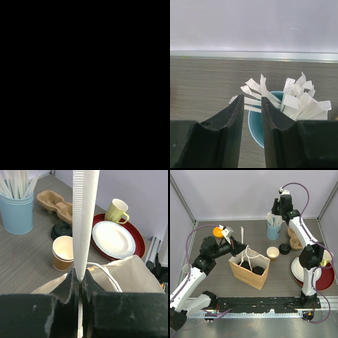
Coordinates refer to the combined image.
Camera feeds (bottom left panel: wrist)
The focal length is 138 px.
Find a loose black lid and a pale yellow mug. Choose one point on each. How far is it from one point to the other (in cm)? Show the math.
Loose black lid: at (61, 231), depth ≈ 53.6 cm
Pale yellow mug: at (117, 210), depth ≈ 62.2 cm
Gap across the image ≈ 26.6 cm
Depth gap = 62.2 - 53.6 = 8.6 cm
Distance = √(gap across the image² + depth gap²) = √(26.6² + 8.6²) = 28.0 cm
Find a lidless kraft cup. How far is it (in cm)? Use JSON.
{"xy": [63, 253], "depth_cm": 41.3}
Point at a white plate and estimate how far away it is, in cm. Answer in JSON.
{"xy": [114, 240], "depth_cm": 62.5}
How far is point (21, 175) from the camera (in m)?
0.42
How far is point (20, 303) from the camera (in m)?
0.03
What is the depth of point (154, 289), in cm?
24.7
